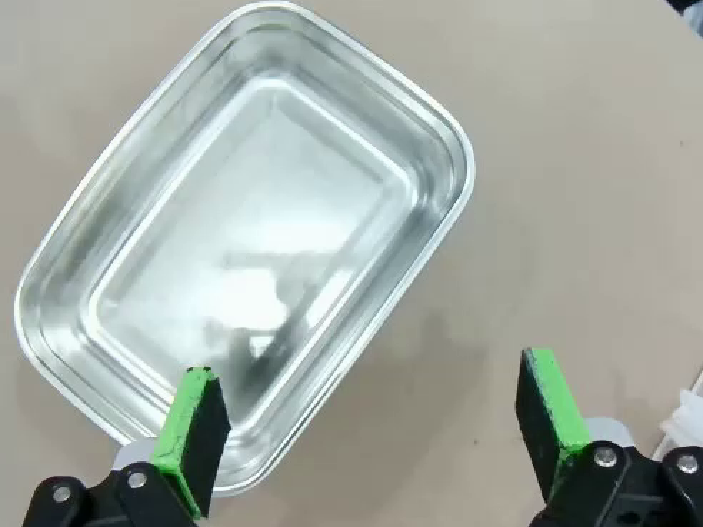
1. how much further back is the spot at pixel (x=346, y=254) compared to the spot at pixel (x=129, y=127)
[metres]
0.049
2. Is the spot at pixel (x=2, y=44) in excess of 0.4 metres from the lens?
no
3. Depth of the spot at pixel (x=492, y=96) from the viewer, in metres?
0.266
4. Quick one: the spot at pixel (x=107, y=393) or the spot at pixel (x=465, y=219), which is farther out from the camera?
spot at pixel (x=465, y=219)
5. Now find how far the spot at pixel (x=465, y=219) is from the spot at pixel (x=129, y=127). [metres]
0.167
